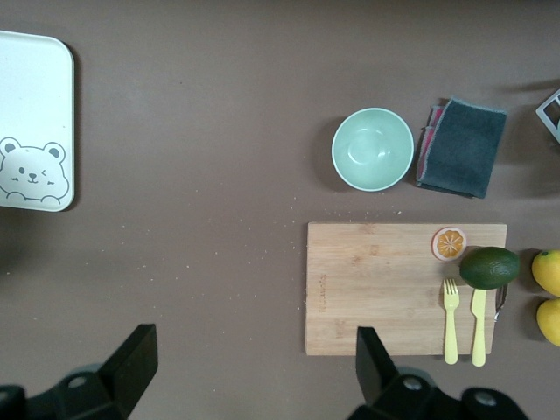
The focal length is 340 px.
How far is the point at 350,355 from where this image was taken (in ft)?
1.95

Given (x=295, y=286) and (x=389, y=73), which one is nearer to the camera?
(x=389, y=73)

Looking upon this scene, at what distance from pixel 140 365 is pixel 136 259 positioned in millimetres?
483

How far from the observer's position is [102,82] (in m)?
0.52

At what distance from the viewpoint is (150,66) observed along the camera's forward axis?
20.41 inches

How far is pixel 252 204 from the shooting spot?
1.829 ft

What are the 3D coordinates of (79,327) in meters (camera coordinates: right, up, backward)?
(-0.362, -0.207, -0.598)

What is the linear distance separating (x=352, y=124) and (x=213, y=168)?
0.23 meters

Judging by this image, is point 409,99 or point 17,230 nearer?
point 409,99

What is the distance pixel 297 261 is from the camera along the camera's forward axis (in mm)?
575

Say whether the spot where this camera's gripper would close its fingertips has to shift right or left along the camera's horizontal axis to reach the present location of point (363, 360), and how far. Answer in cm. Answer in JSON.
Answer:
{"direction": "right", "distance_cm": 4.3}

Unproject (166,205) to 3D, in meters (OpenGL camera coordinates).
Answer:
(-0.190, 0.010, -0.558)

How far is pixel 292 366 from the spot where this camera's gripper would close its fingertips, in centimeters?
49.9

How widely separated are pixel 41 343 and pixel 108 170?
344 mm

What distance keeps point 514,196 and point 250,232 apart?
442mm

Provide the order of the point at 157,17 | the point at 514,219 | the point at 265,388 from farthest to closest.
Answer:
the point at 265,388, the point at 514,219, the point at 157,17

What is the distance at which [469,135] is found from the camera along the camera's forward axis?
0.52 meters

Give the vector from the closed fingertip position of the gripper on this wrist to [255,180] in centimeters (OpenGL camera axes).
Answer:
(-3.2, 11.0, -38.7)

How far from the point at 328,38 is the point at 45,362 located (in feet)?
2.43

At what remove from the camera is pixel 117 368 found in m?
0.11

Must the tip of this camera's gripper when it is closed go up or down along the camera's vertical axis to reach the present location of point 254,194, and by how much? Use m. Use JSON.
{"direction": "up", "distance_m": 0.087}

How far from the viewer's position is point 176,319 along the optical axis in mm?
595

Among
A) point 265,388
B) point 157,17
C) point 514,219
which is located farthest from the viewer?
point 265,388

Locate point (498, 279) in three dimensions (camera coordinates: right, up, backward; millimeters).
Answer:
(325, -103, -505)

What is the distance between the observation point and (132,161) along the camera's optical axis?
0.55 metres

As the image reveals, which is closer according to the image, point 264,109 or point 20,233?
point 264,109

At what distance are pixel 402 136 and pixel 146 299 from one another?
0.50 m
